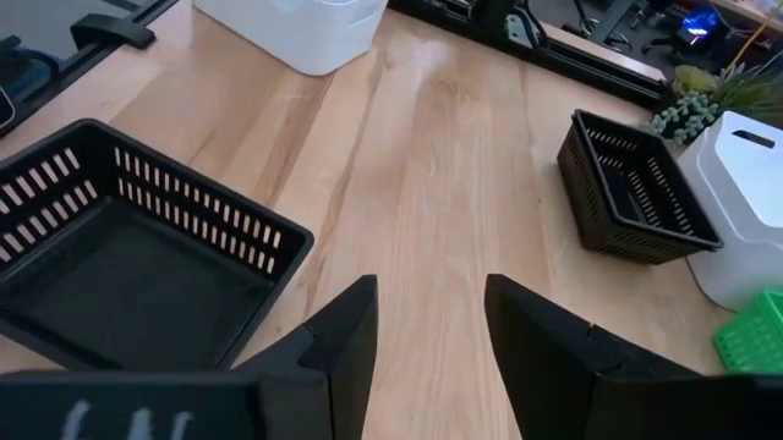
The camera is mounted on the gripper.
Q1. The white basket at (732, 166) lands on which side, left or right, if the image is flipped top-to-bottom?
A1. right

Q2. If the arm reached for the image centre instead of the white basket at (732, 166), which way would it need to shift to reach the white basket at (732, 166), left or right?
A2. right

